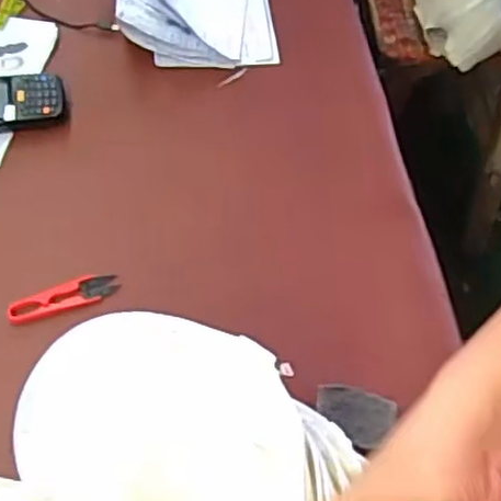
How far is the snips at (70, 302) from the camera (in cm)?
67.4
